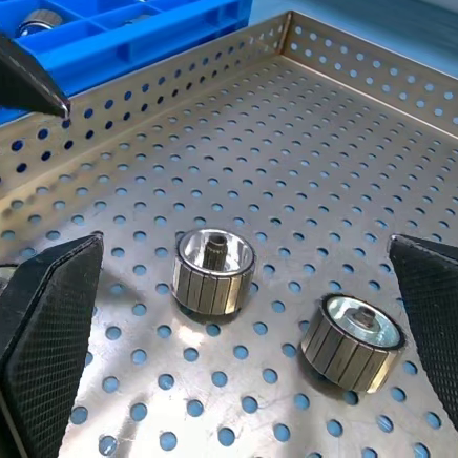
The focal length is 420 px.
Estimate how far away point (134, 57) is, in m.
0.255
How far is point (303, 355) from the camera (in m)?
0.183
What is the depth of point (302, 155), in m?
0.282
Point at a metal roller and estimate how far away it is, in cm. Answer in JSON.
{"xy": [352, 342], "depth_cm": 15.8}
